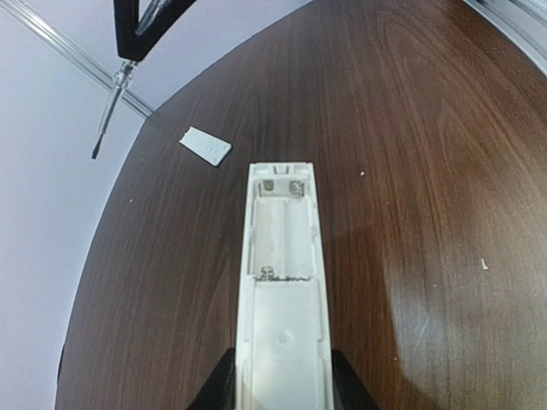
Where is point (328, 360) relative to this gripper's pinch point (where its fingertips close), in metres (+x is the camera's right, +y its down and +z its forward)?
(0.013, -0.010, -0.016)

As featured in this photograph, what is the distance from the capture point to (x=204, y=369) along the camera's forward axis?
0.185m

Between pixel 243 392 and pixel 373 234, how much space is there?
11.8cm

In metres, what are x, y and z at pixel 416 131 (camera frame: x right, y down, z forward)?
(0.092, -0.056, 0.175)

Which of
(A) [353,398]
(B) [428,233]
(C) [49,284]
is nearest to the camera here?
(A) [353,398]

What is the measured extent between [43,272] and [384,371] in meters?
0.588

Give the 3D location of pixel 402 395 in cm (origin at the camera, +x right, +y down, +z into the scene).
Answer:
(5.8, 8.6, 10.9)

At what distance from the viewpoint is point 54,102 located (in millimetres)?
504

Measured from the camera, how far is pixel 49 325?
0.393 metres

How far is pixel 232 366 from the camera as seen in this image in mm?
78

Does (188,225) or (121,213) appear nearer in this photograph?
(188,225)

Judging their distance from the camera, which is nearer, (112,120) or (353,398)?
(353,398)

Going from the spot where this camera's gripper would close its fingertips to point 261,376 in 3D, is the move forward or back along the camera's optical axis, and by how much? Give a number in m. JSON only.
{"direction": "back", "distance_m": 0.019}

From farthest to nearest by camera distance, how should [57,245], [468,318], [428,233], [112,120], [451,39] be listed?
1. [112,120]
2. [57,245]
3. [451,39]
4. [428,233]
5. [468,318]

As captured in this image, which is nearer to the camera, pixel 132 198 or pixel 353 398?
pixel 353 398

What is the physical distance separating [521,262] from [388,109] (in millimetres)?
144

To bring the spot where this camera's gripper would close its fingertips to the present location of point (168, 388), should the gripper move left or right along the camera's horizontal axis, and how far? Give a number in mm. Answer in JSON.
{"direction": "left", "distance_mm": 93}

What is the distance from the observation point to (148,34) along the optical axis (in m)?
0.125

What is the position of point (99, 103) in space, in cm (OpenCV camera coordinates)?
(-47.0, -28.6, 60.8)

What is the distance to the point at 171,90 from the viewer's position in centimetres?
68.7

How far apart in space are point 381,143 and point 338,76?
0.369 ft

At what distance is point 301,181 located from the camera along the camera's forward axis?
12.5cm

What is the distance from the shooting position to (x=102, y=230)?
48.5 centimetres

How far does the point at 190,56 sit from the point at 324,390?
71.9cm

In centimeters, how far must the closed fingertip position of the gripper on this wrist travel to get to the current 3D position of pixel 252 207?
6.2

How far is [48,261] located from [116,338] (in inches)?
12.07

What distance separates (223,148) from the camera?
12.49 inches
